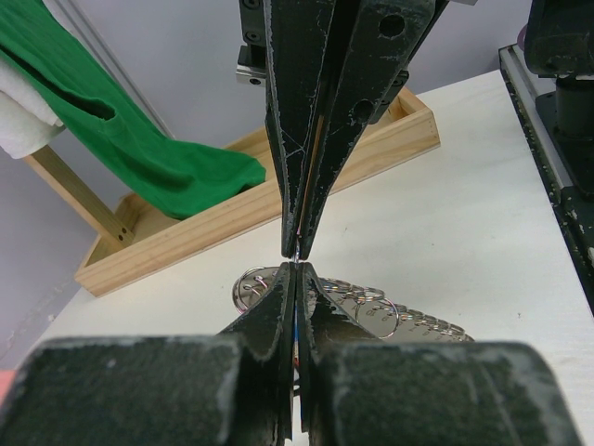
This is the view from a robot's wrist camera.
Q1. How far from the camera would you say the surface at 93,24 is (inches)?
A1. 28.7 inches

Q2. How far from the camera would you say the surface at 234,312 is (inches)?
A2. 15.9 inches

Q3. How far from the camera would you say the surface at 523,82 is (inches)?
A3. 19.4 inches

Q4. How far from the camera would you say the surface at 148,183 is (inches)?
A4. 20.7 inches

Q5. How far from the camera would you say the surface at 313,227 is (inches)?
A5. 6.4 inches

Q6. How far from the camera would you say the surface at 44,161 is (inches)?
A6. 20.9 inches

